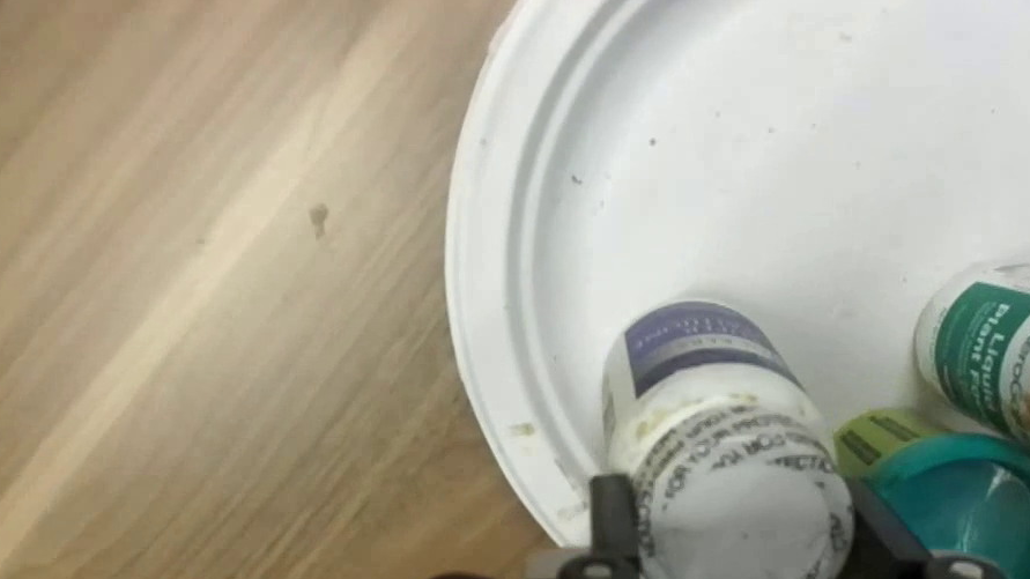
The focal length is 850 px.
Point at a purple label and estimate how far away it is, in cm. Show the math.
Location: (704, 347)
Edges: (628, 351), (769, 341)
Span in pixels = √((769 - 628)² + (351 - 341)²) = 141 px
Real span ≈ 3.4 cm
Distance = focal length × real span / span in pixels = 850 × 3.4 / 141 = 20.5 cm
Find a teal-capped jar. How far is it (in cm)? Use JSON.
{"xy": [972, 502], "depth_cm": 18.9}
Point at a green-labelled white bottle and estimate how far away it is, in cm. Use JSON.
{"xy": [1001, 339], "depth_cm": 18.4}
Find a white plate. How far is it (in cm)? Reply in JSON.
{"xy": [874, 143], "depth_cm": 22.0}
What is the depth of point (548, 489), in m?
0.224
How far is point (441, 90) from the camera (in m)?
0.221
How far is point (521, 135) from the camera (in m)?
0.205
